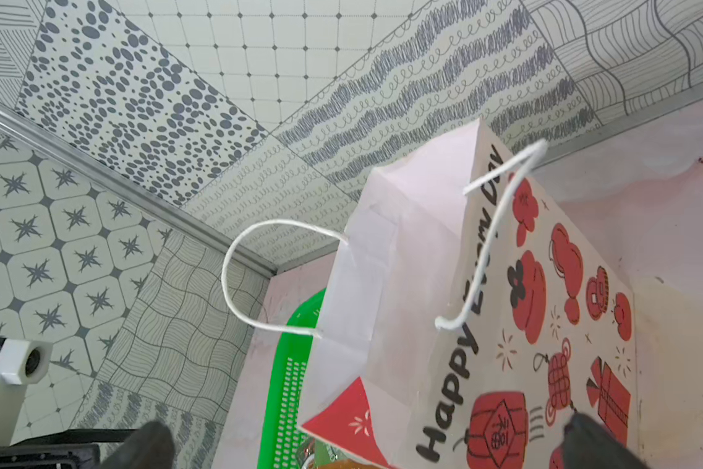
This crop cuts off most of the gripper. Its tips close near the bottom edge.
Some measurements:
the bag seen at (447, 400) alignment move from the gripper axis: 4.4 cm to the right; 9.6 cm down
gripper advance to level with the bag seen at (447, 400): 9.0 cm
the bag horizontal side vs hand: right
